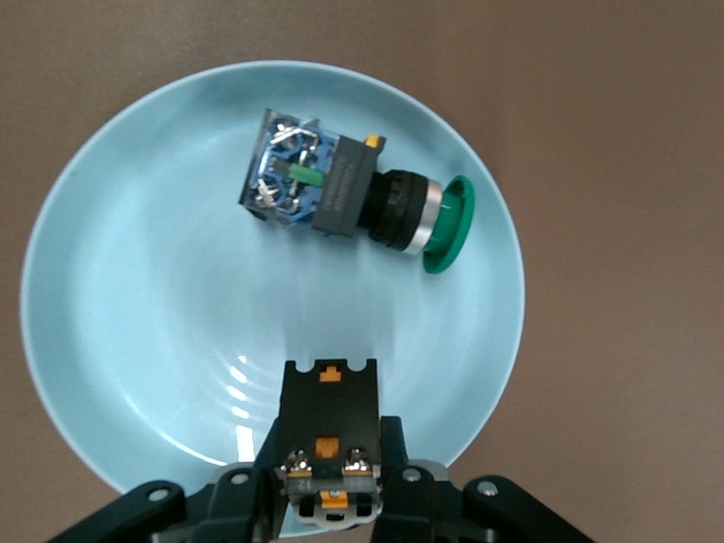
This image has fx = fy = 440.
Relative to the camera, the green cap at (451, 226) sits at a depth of six inches.
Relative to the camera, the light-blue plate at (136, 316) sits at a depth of seven inches.
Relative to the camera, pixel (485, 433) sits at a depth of eight inches.
